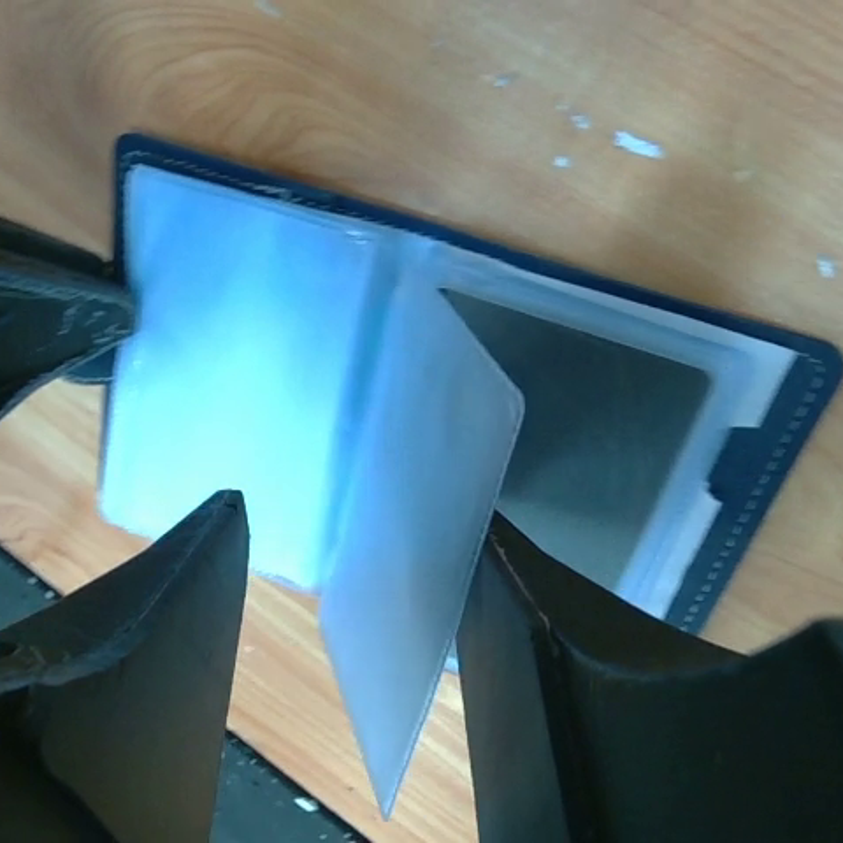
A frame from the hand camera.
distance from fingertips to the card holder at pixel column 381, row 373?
about 1.4 in

